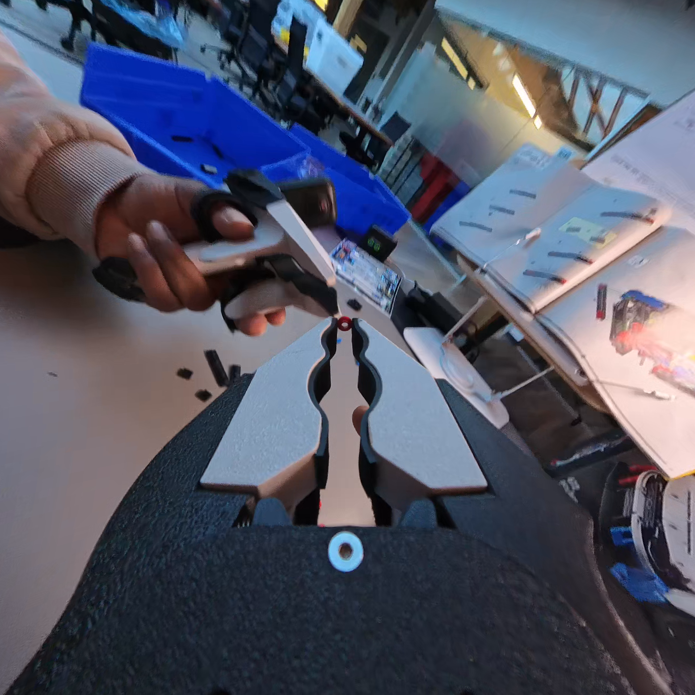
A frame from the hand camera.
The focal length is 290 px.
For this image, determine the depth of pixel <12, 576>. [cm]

13.8 centimetres

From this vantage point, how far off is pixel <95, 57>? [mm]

325 millimetres

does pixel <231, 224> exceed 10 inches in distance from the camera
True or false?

false

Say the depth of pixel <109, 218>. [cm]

19.8 centimetres

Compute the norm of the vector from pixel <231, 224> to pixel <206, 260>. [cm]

2.6 centimetres

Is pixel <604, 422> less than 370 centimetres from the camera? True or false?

true

